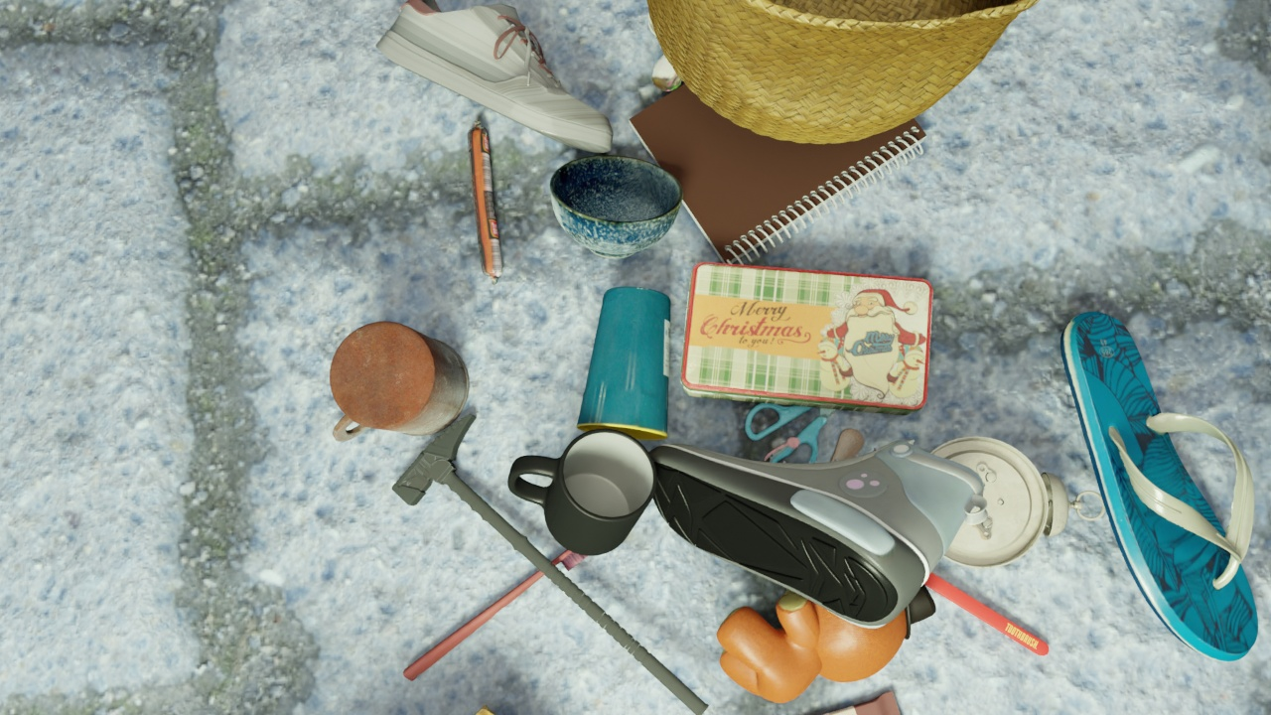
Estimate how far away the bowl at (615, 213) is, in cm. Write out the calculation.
Opposite edges: (550, 197), (682, 197)
Actual span parallel to the image plane ≈ 11.4 cm
Span in the image = 682 - 550 = 132 px
Focal length ≈ 910 px
Distance = focal length × actual span / span in the image = 910 × 11.4 / 132 = 78.6 cm
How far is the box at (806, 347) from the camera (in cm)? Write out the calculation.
Opposite edges: (686, 327), (932, 347)
Actual span parallel to the image plane ≈ 21.0 cm
Span in the image = √((932 - 686)² + (347 - 327)²) = 247 px
Distance = focal length × actual span / span in the image = 910 × 21.0 / 247 = 77.4 cm
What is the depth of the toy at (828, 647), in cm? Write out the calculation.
Opposite edges: (721, 666), (907, 611)
Actual span parallel to the image plane ≈ 15.5 cm
Span in the image = √((907 - 721)² + (666 - 611)²) = 194 px
Distance = focal length × actual span / span in the image = 910 × 15.5 / 194 = 72.7 cm
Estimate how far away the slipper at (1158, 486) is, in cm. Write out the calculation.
Opposite edges: (1116, 319), (1213, 658)
Actual span parallel to the image plane ≈ 27.9 cm
Span in the image = √((1213 - 1116)² + (658 - 319)²) = 353 px
Distance = focal length × actual span / span in the image = 910 × 27.9 / 353 = 71.9 cm
